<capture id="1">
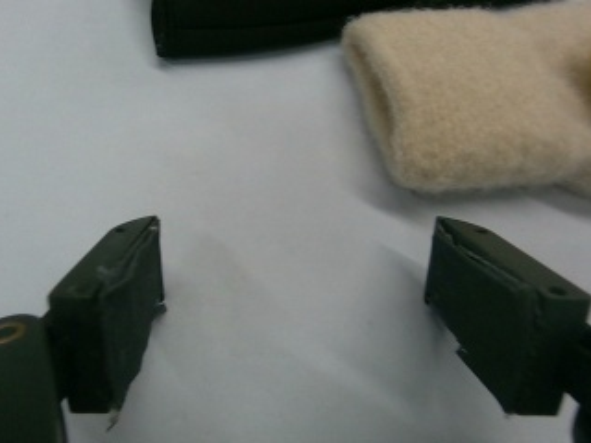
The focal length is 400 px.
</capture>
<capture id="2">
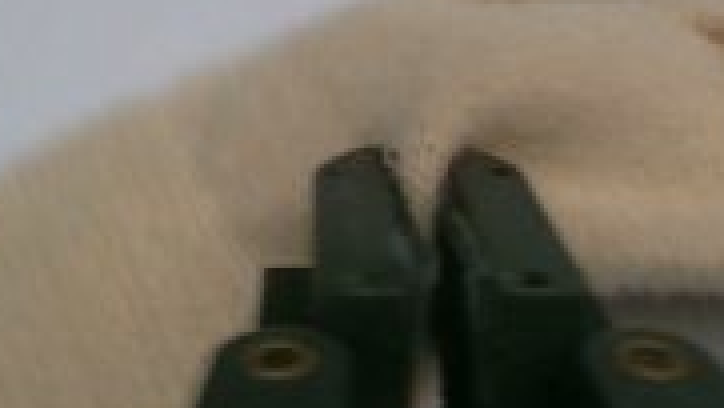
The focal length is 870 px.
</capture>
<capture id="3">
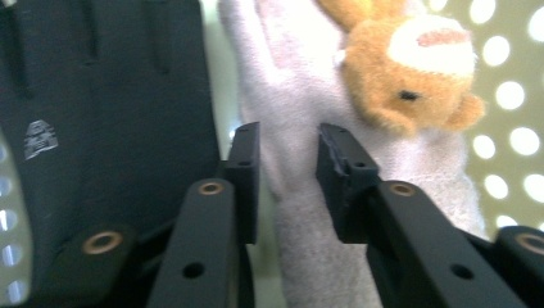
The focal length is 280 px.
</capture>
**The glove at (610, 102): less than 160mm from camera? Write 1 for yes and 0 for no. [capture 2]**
1

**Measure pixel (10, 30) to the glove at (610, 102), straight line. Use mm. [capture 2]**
~123mm

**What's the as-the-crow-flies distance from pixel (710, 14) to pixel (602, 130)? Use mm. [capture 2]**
~45mm

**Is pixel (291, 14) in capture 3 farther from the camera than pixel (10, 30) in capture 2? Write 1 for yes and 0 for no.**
0

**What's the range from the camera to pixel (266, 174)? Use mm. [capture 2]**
~137mm

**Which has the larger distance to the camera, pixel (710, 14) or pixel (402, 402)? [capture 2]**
Pixel (710, 14)

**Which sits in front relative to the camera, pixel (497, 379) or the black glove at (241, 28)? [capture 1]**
Pixel (497, 379)

